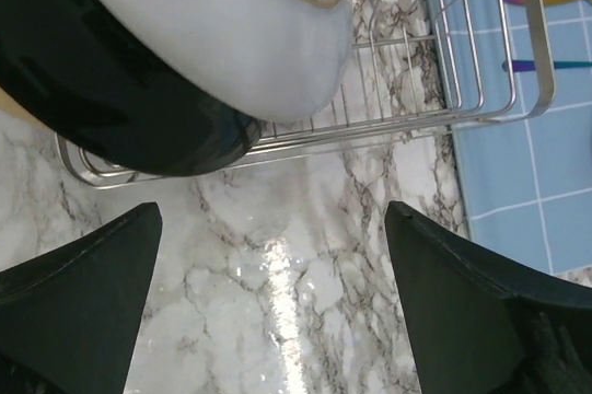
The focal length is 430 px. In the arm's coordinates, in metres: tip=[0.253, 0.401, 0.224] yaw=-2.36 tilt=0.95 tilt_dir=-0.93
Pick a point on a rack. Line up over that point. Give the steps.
Rack: at (408, 82)
Where the gripper would land: (231, 197)
Error right in the image ≈ 0.157 m
Error up in the image ≈ 0.099 m
Image right, in the arm's axes = (cos(yaw), sin(yaw)) = (cos(-2.36), sin(-2.36)) = (-0.710, -0.704)
Image up, in the arm's axes = (-sin(yaw), cos(yaw)) = (0.704, -0.710)
Move = error right × image right + error up × image up = 0.157 × (-0.710, -0.704) + 0.099 × (0.704, -0.710) = (-0.042, -0.181) m
Goal = tip + move = (0.253, 0.401) + (-0.042, -0.181) = (0.211, 0.220) m
Distance to move = √((-0.042)² + (-0.181)²) = 0.186 m
Lined up already (within 0.02 m)? 0.186 ≥ 0.02, so no
